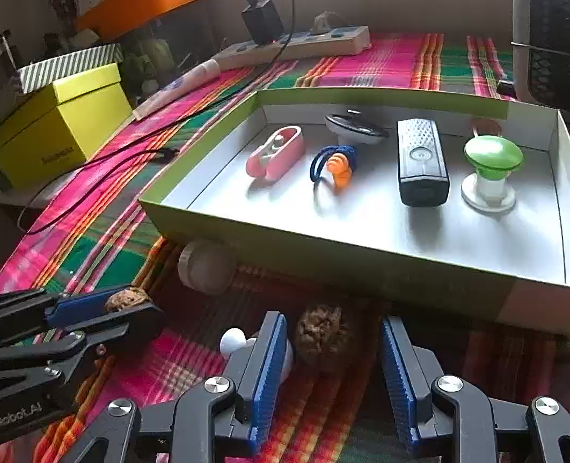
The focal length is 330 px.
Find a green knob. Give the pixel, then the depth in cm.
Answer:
(493, 158), 14.0 cm

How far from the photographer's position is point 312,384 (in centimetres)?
12.5

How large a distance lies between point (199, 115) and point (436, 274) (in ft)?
1.10

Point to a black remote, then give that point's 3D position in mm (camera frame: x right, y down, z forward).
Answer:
(421, 161), at (73, -39, 166)

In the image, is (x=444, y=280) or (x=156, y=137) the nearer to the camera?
(x=444, y=280)

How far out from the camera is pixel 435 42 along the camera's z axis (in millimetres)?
382

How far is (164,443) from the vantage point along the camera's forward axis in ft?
0.21

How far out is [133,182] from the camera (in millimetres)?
301

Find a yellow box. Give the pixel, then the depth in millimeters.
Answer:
(64,131), 375 millimeters

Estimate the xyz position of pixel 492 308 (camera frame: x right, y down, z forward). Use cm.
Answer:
(8.0, 3.0, 10.7)

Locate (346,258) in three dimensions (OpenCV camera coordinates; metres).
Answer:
(0.024, 0.011, 0.130)

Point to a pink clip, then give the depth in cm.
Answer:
(276, 153), 21.8 cm

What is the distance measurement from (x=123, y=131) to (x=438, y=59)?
43.3cm

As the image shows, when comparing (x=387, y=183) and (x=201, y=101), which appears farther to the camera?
(x=201, y=101)

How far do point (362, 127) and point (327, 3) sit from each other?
0.44 m

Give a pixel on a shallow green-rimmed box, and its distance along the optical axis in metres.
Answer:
(359, 255), 0.125 metres

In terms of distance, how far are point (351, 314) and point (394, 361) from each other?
36 millimetres

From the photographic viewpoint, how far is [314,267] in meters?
0.15

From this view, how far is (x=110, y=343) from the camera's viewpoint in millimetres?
129

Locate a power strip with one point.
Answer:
(294, 40)

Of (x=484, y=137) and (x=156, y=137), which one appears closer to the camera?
(x=484, y=137)

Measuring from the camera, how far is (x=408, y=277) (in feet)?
0.39

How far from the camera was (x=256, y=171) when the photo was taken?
228 millimetres
